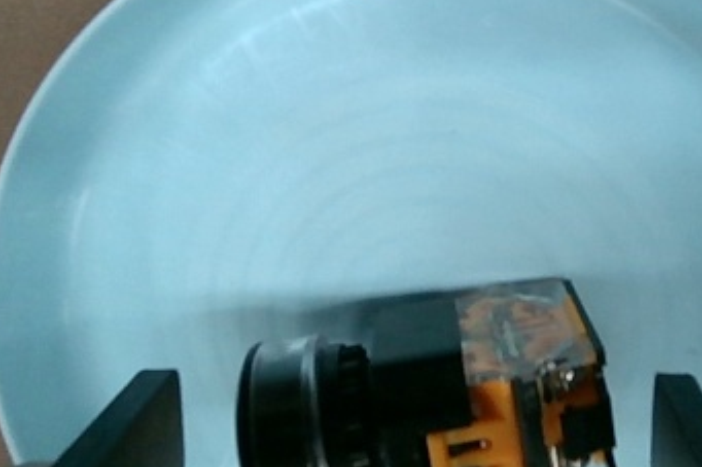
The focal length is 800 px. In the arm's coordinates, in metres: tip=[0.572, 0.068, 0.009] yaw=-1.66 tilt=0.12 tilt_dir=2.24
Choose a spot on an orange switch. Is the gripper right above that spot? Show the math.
Orange switch: at (441, 404)
Going straight down, the gripper lands at: (417, 417)
Offset right in the picture ≈ 0.008 m
Offset up in the picture ≈ 0.015 m
Picture right, in the arm's axes = (cos(yaw), sin(yaw)) = (cos(-1.66), sin(-1.66)) = (-0.089, -0.996)
Picture up, in the arm's axes = (-sin(yaw), cos(yaw)) = (0.996, -0.089)
Move = offset right × picture right + offset up × picture up = 0.008 × (-0.089, -0.996) + 0.015 × (0.996, -0.089) = (0.014, -0.009) m
New position = tip + move = (0.572, 0.068) + (0.014, -0.009) = (0.586, 0.059) m
Length of the move = √(0.014² + (-0.009)²) = 0.017 m
Lined up (within 0.02 m)? 0.017 < 0.02, so yes
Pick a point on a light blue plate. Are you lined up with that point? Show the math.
Light blue plate: at (418, 64)
Going straight down, the gripper lands at: (417, 417)
Offset right in the picture ≈ 0.002 m
Offset up in the picture ≈ 0.072 m
Picture right, in the arm's axes = (cos(yaw), sin(yaw)) = (cos(-1.66), sin(-1.66)) = (-0.089, -0.996)
Picture up, in the arm's axes = (-sin(yaw), cos(yaw)) = (0.996, -0.089)
Move = offset right × picture right + offset up × picture up = 0.002 × (-0.089, -0.996) + 0.072 × (0.996, -0.089) = (0.072, -0.008) m
New position = tip + move = (0.572, 0.068) + (0.072, -0.008) = (0.644, 0.060) m
Length of the move = √(0.072² + (-0.008)²) = 0.072 m
Lined up (within 0.02 m)? 0.072 ≥ 0.02, so no
